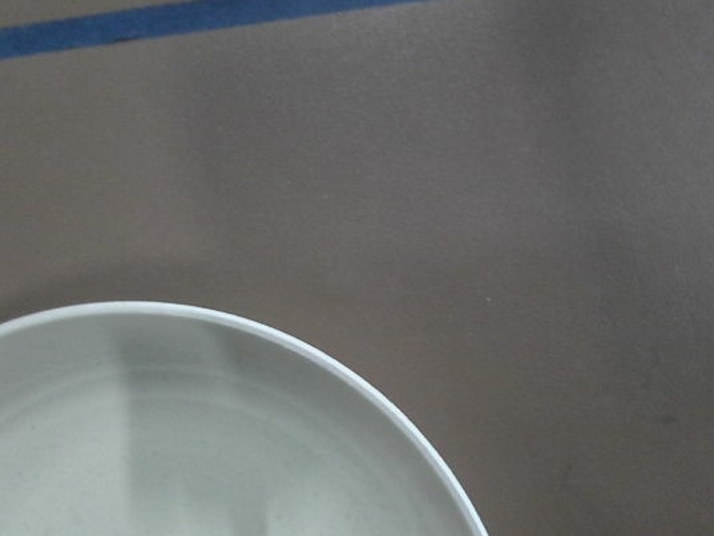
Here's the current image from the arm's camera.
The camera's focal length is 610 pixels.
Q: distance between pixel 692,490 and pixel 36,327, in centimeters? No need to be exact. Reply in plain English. Measured in 3D, the distance from pixel 692,490 to pixel 36,327 is 19cm.
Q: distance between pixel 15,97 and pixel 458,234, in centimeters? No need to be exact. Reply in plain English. Measured in 3D, the distance from pixel 15,97 to pixel 458,234 is 14cm.
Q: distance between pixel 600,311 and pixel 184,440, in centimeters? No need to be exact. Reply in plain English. Measured in 3D, the distance from pixel 600,311 to pixel 184,440 is 13cm.
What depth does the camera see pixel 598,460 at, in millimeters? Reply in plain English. Pixel 598,460 is at a depth of 175mm.
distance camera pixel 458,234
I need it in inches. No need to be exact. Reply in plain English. Pixel 458,234 appears at a camera distance of 7in.
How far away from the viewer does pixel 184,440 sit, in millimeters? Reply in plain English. The distance between the lens and pixel 184,440 is 180mm.
